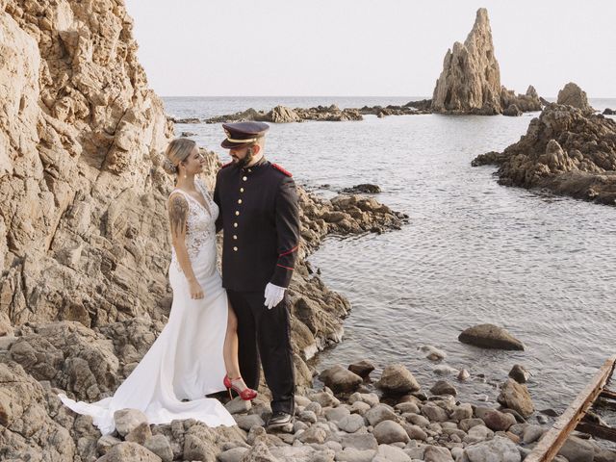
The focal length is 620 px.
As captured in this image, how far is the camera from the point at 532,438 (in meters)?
7.88

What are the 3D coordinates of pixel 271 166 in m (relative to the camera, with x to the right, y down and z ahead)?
(-0.33, -0.58, 5.62)

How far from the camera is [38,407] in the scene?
16.1 feet

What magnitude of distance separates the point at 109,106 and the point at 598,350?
9745mm

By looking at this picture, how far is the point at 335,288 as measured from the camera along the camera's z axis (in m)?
14.9

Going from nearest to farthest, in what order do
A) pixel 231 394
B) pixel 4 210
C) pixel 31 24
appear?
1. pixel 231 394
2. pixel 4 210
3. pixel 31 24

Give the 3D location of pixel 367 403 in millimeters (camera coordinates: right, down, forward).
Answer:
(777, 2269, 8133)

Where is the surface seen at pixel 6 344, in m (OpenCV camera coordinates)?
(-2.86, 1.07, 5.86)

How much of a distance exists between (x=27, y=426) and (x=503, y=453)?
443cm

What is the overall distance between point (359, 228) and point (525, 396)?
12378mm

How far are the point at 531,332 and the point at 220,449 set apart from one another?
894 cm

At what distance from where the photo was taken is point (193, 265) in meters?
5.78

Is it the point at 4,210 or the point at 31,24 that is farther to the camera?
the point at 31,24

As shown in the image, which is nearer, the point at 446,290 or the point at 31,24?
the point at 31,24

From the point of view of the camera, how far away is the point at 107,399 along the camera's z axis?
214 inches

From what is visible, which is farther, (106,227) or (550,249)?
(550,249)

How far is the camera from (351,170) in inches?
1572

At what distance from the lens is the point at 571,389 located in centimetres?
1003

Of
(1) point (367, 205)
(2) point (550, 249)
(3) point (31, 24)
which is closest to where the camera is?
(3) point (31, 24)

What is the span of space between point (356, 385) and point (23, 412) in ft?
19.0

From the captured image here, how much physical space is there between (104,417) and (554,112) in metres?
39.9

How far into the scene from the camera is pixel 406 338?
1195 centimetres

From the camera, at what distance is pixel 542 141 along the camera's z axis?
39000mm
